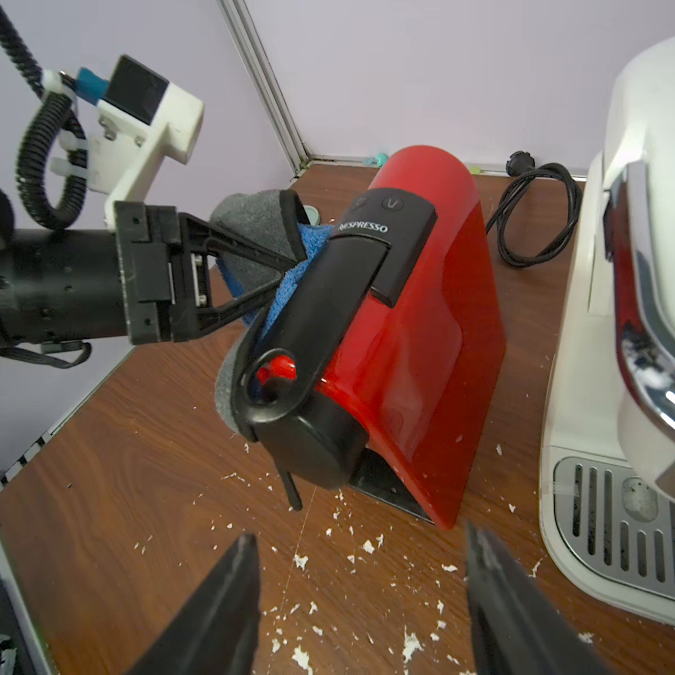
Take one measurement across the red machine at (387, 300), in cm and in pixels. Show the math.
Physical size ~ 20.9 cm
Edges: (332, 488), (433, 148)
Apparent size = sqrt((433 - 332)**2 + (488 - 148)**2) = 355 px
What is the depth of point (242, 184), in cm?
72.2
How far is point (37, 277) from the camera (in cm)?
18.1
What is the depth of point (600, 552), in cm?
24.1
